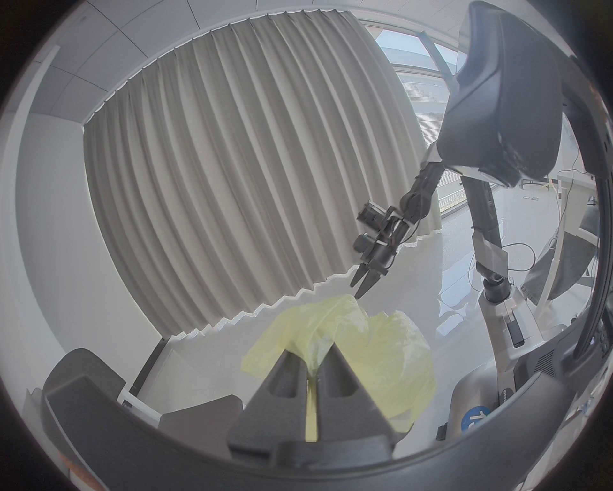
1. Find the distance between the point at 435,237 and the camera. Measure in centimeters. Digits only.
150.8
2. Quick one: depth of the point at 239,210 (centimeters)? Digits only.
131.7
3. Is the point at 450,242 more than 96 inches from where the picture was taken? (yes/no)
No
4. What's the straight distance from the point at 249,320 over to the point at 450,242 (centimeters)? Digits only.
211.1
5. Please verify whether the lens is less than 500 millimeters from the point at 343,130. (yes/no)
No
